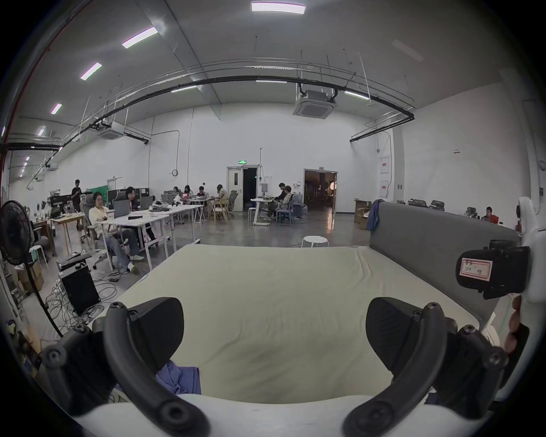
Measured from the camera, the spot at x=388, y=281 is 0.87 metres away.
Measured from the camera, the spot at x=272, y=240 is 3.49 metres away.
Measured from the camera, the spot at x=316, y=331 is 0.57 metres away.
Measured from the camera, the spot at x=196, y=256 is 1.29 metres away.
